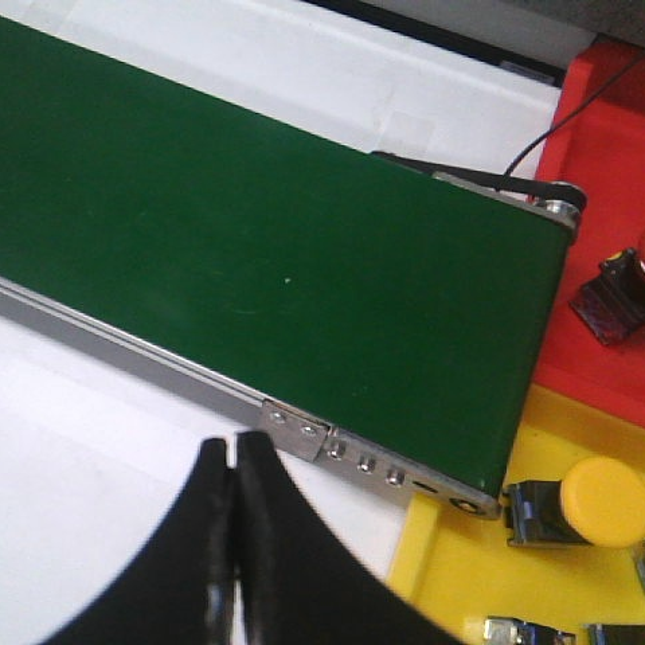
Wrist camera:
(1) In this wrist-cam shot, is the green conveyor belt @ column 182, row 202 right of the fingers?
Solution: No.
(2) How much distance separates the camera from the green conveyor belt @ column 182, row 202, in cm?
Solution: ~34.6 cm.
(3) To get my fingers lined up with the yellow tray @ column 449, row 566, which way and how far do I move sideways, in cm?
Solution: 11.0 cm to the right.
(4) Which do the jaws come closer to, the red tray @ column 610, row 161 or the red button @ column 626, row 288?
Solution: The red button.
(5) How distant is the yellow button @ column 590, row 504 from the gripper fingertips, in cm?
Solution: ~22.2 cm.
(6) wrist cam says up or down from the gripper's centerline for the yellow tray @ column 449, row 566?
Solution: Down.
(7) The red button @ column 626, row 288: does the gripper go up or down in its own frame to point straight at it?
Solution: Down.
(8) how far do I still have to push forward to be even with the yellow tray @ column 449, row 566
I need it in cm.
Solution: ~17.0 cm.
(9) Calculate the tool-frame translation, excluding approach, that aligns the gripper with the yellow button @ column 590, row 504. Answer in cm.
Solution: 14.8 cm to the right and 10.3 cm down.
